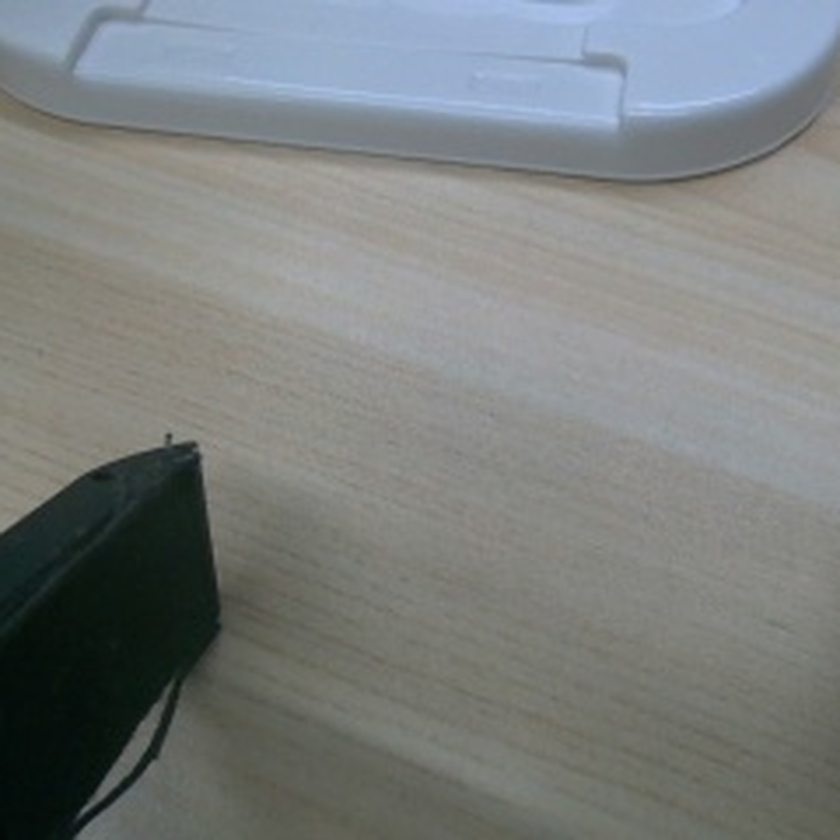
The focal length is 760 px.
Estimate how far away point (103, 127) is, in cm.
13.7
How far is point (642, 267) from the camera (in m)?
0.122
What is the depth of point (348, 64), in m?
0.129
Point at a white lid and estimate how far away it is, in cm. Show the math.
Location: (603, 89)
Edge pixels: (8, 89), (831, 89)
Span in the image = 831 − 8 = 823 px
Actual span ≈ 14.6 cm
Depth = focal length × actual span / span in the image = 760 × 14.6 / 823 = 13.5 cm
